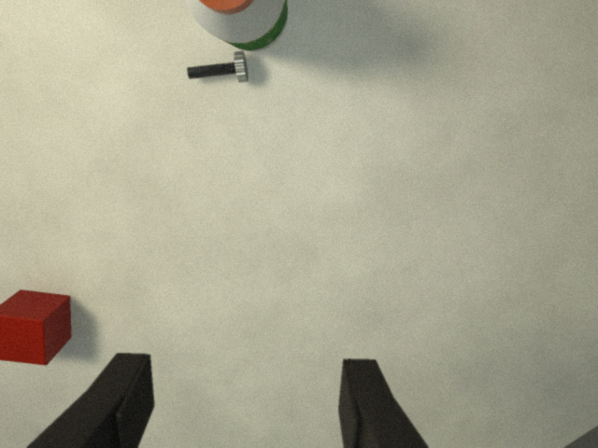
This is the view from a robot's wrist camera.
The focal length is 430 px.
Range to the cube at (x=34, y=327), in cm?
The camera is 30.8 cm from the cube at (x=34, y=327).
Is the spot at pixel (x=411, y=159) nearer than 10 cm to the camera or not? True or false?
false
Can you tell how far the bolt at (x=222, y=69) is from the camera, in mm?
Roughly 278 mm.
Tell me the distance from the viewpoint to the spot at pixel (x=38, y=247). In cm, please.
Approximately 33.1 cm.
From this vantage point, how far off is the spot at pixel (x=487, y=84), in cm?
29.3 cm from the camera.
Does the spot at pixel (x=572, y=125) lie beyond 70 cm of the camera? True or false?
false
